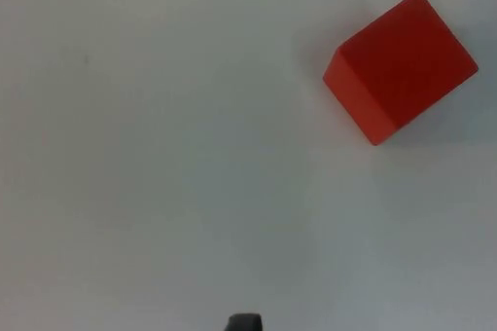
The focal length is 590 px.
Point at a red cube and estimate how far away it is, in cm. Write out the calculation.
Position in the image: (399, 66)
Edge pixels: (343, 107), (448, 28)
Apparent span = √((448 − 343)² + (107 − 28)²) = 131 px
Actual span ≈ 6.5 cm
Depth = focal length × actual span ÷ apparent span = 590 × 6.5 ÷ 131 = 29.3 cm
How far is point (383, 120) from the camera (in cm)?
28.7
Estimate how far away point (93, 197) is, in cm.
31.1
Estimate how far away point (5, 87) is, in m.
0.316
